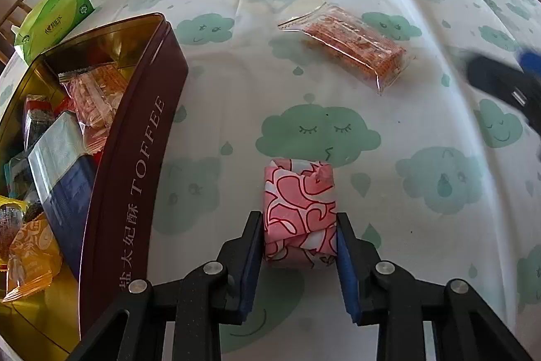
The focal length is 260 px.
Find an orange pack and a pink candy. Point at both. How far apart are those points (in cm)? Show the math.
Orange pack: pixel (350, 44), depth: about 16.2 cm
Pink candy: pixel (299, 211), depth: about 10.5 cm
Difference in the image plane: about 10.6 cm
Depth difference = 16.2 - 10.5 = 5.7 cm
Distance = sqrt(difference in the image plane^2 + depth difference^2) = sqrt(10.6^2 + 5.7^2) = 12.0 cm
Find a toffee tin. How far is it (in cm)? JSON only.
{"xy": [133, 173], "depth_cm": 10.9}
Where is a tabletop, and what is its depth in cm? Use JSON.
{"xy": [443, 131], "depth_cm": 15.3}
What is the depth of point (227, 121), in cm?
15.4
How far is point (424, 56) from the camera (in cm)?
18.4
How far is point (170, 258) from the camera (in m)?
0.12
